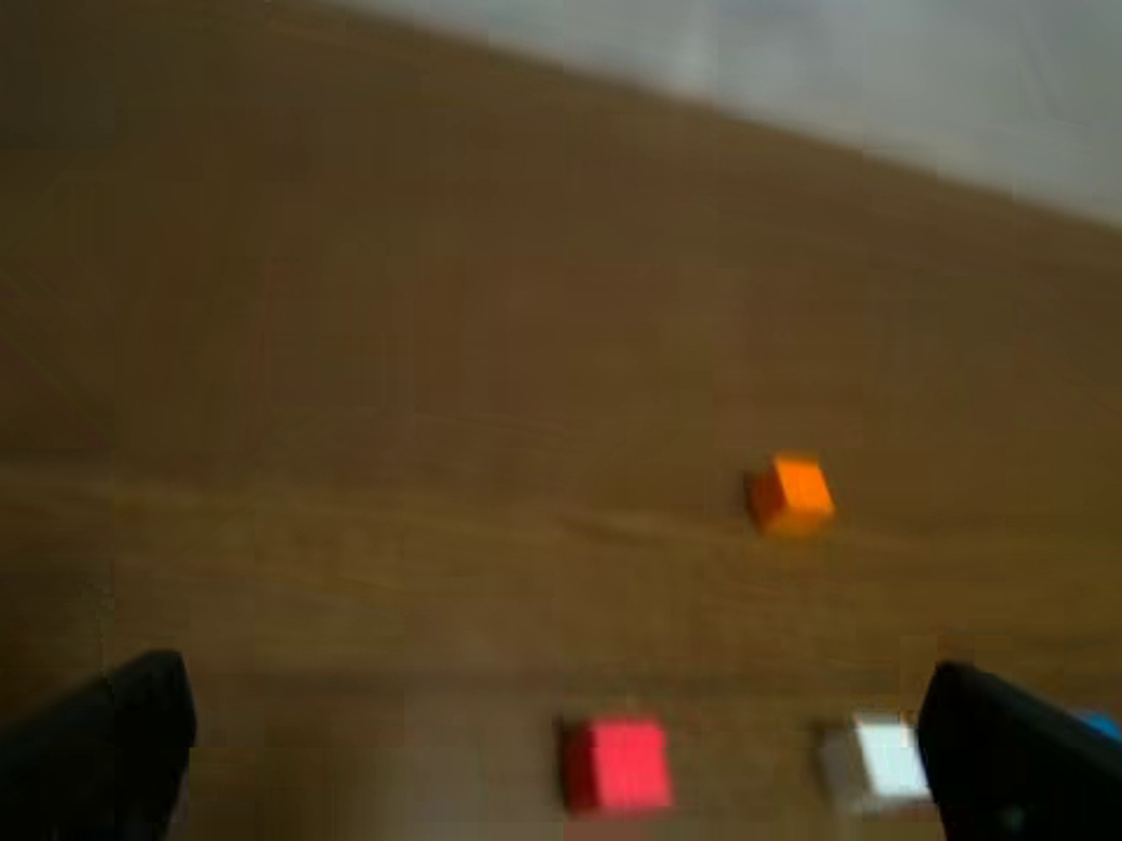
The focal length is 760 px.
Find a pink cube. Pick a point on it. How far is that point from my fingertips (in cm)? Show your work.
Where the fingertips would meet: pixel (548, 702), depth: about 9.6 cm
Pink cube: pixel (615, 765), depth: about 25.7 cm
Ahead = object depth - fingertip depth = 25.7 - 9.6 = 16.1 cm
Right of the fingertips: about 2.3 cm
Down from the fingertips: about 8.1 cm
Straight-line distance = sqrt(ahead^2 + right^2 + down^2) = sqrt(16.1^2 + 2.3^2 + 8.1^2) = 18.2 cm
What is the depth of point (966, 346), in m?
0.523
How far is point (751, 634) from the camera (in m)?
0.326
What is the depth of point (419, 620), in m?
0.281
